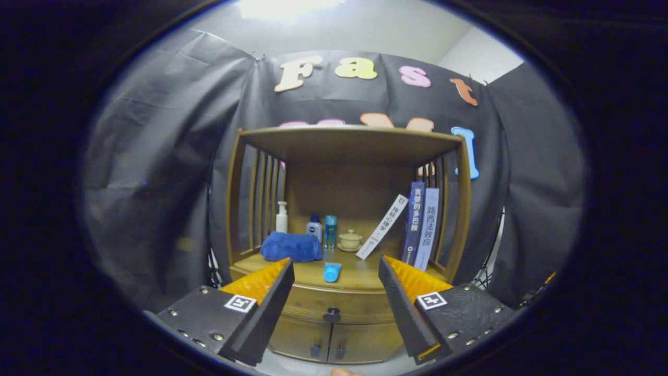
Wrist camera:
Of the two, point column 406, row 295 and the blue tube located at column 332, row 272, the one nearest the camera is point column 406, row 295.
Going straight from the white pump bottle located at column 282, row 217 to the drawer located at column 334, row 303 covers 15.3 inches.
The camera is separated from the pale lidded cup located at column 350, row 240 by 21.3 inches.
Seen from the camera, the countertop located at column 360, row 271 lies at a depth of 15.7 inches.
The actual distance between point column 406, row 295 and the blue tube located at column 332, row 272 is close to 11.4 inches.
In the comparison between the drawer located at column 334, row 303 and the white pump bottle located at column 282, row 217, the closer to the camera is the drawer.
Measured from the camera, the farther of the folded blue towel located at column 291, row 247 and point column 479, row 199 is point column 479, row 199.
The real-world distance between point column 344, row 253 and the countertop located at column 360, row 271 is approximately 5.8 inches.
